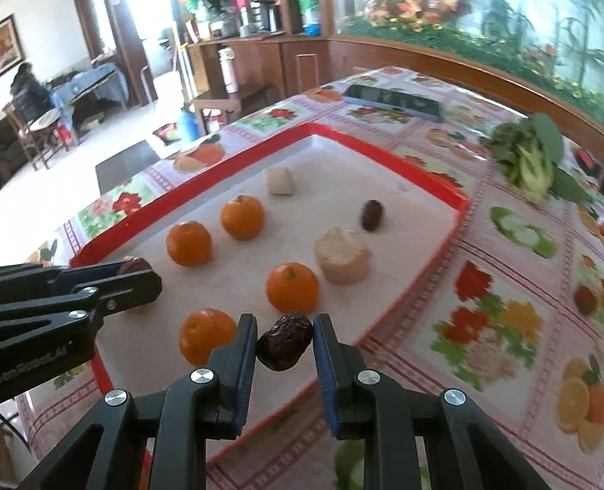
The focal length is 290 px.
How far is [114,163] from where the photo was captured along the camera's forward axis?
91.0 cm

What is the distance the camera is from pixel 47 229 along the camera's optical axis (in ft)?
4.749

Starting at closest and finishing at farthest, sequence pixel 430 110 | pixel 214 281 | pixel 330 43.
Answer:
pixel 214 281 → pixel 430 110 → pixel 330 43

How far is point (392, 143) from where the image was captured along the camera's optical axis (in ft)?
1.080

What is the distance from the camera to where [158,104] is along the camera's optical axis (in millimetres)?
2756

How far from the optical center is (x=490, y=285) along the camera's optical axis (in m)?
0.189

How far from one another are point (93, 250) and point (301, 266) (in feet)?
0.605

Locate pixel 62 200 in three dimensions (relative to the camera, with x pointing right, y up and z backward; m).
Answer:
(-1.873, 0.361, -1.661)

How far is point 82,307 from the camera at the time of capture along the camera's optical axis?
0.091 metres

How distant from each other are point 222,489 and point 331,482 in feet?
0.196

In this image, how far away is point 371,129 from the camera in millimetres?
355

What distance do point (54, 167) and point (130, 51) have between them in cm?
161.1

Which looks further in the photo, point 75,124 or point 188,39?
point 75,124

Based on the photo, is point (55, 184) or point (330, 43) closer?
point (330, 43)

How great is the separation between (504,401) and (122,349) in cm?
26.4

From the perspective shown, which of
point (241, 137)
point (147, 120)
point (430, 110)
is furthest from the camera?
point (147, 120)

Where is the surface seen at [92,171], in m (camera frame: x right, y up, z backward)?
(-1.758, 0.639, -1.892)

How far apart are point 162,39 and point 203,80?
2732 mm

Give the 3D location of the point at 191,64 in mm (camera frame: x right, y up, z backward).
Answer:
(-770, 1322, -1666)

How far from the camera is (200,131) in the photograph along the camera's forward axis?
1487 millimetres

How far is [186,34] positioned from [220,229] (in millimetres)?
1998

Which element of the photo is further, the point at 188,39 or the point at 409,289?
the point at 188,39

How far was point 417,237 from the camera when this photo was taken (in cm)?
22.2
